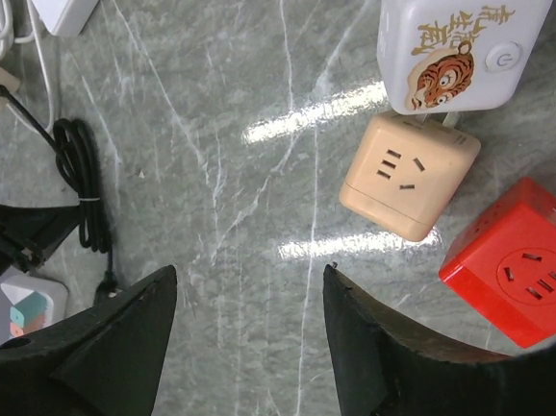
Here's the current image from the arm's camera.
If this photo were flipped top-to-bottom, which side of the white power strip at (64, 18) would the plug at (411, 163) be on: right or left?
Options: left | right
right
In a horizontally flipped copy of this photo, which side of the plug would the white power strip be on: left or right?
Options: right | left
right
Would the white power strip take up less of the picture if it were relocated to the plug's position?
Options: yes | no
no
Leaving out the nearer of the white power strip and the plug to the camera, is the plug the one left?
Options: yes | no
no
